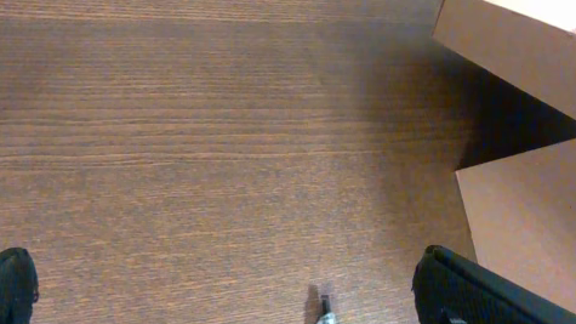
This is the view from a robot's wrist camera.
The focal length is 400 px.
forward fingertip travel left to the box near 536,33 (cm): 15
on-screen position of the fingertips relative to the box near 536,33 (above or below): below
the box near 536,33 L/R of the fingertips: right
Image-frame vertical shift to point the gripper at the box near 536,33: up
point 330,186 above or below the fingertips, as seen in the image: above
